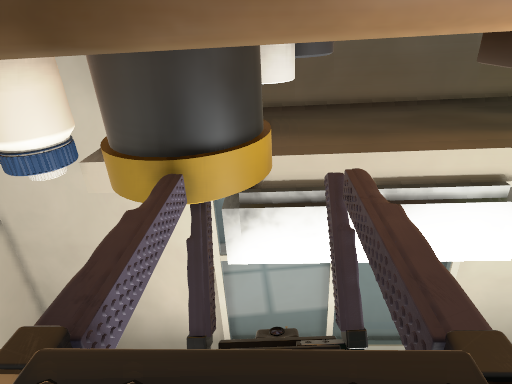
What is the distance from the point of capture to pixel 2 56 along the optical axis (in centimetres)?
6.6

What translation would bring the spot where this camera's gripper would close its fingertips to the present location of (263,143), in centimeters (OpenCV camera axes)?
(0.1, -2.6, 2.8)

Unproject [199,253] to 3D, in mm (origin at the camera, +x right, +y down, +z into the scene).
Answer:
(-37, 40, 212)

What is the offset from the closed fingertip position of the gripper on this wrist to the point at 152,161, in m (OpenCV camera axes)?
(-0.058, -0.013, 0.002)

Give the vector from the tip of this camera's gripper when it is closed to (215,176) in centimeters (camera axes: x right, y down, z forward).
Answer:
(-2.6, -0.5, 1.0)

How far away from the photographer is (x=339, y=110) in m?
1.089

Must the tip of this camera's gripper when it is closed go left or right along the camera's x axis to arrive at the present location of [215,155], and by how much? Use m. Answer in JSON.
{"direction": "left", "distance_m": 0.025}

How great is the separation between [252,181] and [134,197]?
6.8cm

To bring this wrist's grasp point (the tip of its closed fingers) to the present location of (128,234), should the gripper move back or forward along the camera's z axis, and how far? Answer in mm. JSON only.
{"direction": "back", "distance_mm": 53}

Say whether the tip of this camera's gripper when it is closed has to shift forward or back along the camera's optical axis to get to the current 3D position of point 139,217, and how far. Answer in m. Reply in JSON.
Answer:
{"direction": "back", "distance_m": 0.042}

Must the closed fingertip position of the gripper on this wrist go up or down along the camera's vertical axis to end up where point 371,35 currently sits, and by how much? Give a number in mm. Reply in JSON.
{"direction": "up", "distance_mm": 26}

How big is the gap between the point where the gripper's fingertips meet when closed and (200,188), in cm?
3.5

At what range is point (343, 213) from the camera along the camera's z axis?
209 millimetres

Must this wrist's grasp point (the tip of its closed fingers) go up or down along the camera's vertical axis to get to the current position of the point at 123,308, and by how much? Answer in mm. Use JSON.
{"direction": "down", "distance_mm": 38}

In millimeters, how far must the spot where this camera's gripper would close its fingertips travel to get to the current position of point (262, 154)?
36

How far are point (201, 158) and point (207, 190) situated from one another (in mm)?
19

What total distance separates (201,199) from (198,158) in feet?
0.079

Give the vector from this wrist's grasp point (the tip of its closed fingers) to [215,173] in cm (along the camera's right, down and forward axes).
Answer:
(-2.6, -0.7, 0.9)

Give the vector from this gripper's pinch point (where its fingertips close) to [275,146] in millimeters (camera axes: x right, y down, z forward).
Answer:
(43, -107, 621)

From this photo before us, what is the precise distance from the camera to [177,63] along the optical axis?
0.505 ft
